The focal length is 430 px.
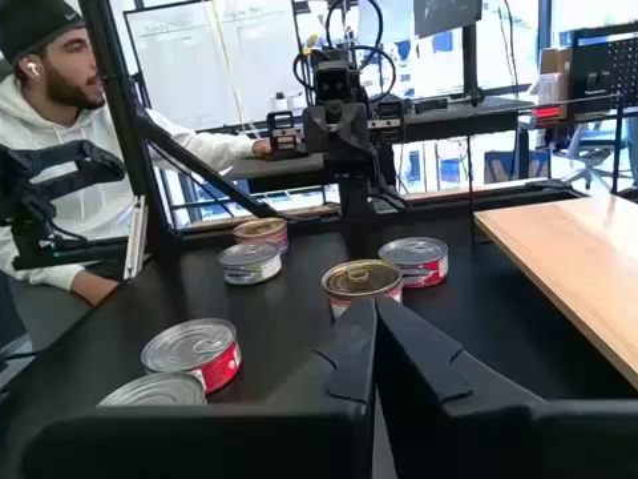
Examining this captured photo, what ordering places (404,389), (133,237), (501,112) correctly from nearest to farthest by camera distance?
1. (404,389)
2. (133,237)
3. (501,112)

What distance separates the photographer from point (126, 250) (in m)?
0.77

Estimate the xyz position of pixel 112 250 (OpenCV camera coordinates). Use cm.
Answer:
(-36.9, 2.0, 78.7)

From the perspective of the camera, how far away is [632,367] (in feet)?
0.89

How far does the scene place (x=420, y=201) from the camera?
32.11 inches

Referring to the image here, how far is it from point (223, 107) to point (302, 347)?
2.19 m

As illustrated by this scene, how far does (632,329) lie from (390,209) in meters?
0.51

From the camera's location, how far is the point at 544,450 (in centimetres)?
3.6

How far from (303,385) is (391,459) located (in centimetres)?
26.4

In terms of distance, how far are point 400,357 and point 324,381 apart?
0.02 meters

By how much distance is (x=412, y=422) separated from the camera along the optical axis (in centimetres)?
7.2

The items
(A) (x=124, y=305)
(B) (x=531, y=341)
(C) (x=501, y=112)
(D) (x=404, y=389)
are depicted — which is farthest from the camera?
(C) (x=501, y=112)

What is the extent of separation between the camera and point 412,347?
0.08 metres

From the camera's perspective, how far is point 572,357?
1.159 ft

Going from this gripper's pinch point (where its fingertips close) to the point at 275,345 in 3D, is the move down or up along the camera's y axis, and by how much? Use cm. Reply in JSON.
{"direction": "down", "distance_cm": 8.8}

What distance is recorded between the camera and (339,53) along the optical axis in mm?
603

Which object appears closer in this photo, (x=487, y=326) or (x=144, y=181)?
(x=487, y=326)

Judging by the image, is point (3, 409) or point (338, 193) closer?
point (3, 409)

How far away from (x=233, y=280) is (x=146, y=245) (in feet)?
0.84

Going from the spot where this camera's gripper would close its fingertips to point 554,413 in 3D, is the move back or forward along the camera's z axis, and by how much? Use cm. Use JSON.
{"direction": "back", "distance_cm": 7.4}

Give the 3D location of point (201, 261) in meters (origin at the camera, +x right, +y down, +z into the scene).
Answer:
(-0.191, 0.036, 0.717)

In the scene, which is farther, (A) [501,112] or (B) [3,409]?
(A) [501,112]

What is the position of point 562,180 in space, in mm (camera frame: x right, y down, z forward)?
(465, -113, 805)

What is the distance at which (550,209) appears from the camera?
56.3 centimetres

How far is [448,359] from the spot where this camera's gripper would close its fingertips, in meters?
0.04

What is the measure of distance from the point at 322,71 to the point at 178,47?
2.02 metres

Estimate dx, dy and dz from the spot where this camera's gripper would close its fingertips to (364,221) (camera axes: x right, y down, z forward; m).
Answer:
(0.067, -0.051, 0.658)
